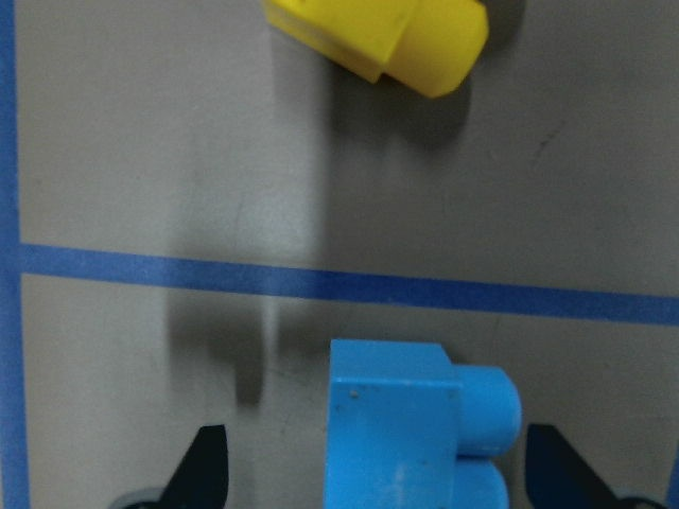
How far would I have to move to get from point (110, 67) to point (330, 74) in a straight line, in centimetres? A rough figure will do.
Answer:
7 cm.
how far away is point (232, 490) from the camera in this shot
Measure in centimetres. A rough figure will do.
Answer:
18 cm.
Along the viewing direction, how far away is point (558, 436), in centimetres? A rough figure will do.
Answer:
13 cm.
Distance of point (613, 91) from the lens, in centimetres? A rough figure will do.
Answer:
15 cm.
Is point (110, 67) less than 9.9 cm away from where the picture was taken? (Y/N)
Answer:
N.
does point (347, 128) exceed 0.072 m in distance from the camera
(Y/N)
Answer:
Y.
